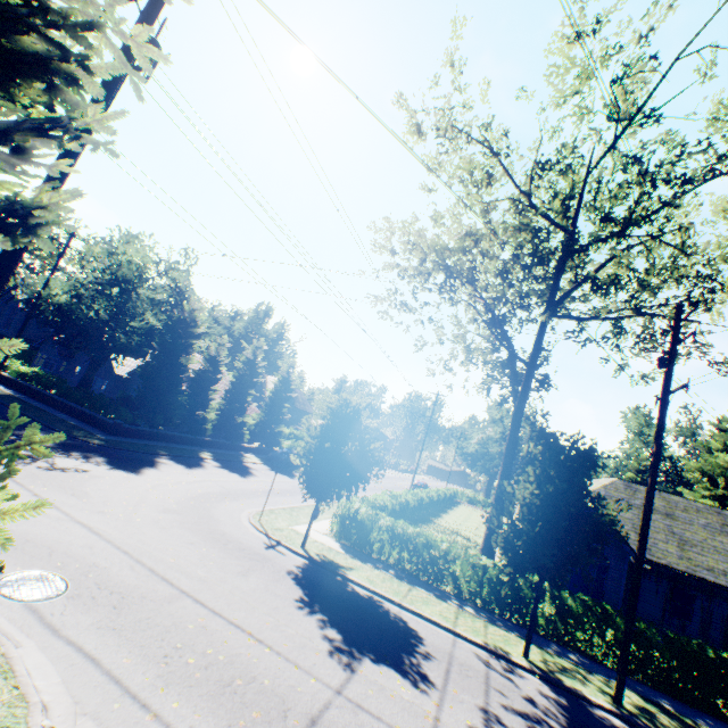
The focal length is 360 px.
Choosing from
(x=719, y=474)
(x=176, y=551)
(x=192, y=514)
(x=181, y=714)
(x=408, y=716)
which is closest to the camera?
(x=181, y=714)

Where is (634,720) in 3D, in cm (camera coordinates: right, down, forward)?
(693, 915, 934)

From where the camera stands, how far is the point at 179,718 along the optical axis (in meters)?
5.29

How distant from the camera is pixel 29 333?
4631 centimetres

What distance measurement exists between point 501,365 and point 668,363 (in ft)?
28.1

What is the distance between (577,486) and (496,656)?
5524 mm

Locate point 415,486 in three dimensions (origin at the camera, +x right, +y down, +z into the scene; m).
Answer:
(7.86, 18.57, 55.28)

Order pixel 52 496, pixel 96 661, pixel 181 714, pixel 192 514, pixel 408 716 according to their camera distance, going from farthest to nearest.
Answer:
pixel 192 514 > pixel 52 496 > pixel 408 716 > pixel 96 661 > pixel 181 714

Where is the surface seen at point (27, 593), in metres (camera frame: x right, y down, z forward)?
(-6.28, 4.28, 6.80)

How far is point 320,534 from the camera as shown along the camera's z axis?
1645cm

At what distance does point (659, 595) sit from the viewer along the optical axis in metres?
19.9

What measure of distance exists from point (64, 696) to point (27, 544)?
15.9 ft

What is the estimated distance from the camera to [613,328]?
1591 cm

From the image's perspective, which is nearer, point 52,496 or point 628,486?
point 52,496

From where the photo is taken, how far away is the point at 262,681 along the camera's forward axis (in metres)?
6.54

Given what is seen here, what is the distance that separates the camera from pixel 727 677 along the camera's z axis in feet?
38.6

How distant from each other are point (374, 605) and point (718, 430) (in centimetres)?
6315

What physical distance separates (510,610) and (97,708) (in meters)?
13.3

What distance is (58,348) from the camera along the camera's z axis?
133 feet

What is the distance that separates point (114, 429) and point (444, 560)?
68.3 ft

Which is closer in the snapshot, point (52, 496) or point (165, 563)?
point (165, 563)

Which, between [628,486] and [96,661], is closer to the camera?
[96,661]

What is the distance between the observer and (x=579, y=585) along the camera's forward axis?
20469 millimetres
